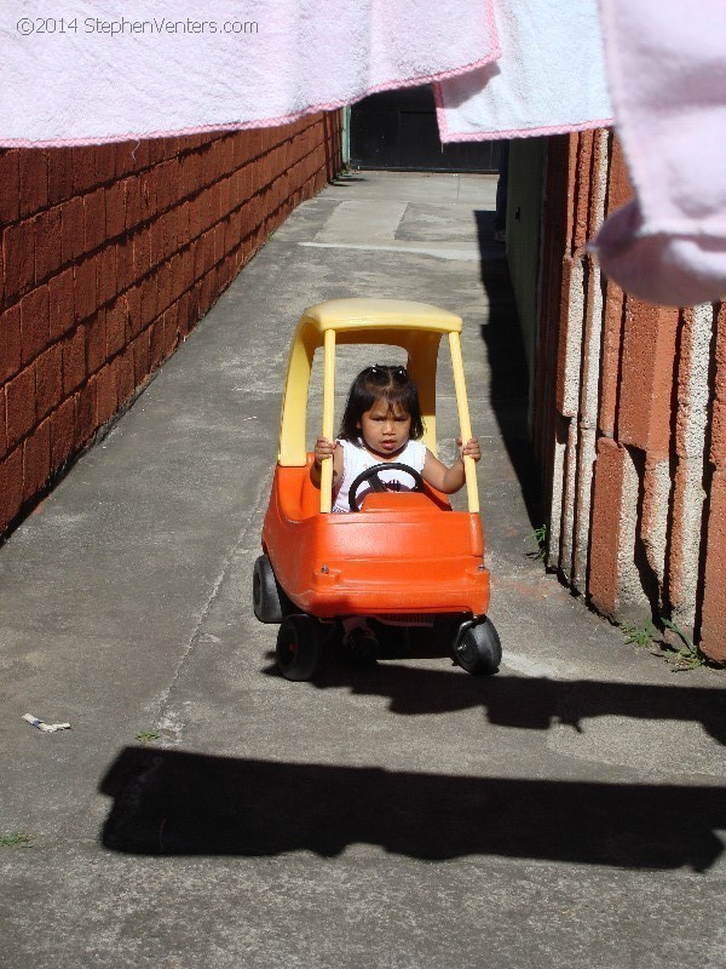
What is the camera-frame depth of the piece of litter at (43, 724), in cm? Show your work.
Edges: (22, 717), (70, 728)
Real span parallel to the image plane ≈ 16.1 cm
Span in pixels = sqrt((70 - 22)^2 + (728 - 717)^2) = 49 px
Focal length ≈ 1460 px
Depth = focal length * real span / span in pixels = 1460 * 16.1 / 49 = 479.7 cm
